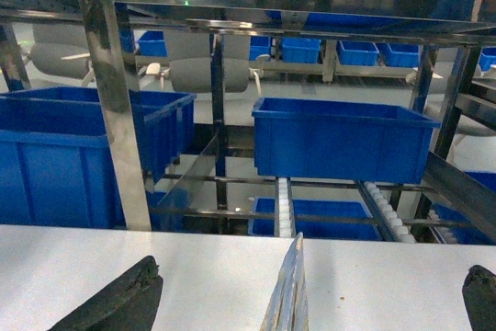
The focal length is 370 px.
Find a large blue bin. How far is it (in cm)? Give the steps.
Location: (289, 150)
Edge pixels: (255, 136), (428, 145)
Size in the image = sqrt((428 - 255)^2 + (145 - 136)^2) = 173 px
Real size: about 44.7 cm
Distance from the camera = focal length * real size / size in the image = 370 * 44.7 / 173 = 95.6 cm
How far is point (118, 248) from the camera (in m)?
0.51
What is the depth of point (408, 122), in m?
0.92
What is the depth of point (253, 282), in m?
0.47
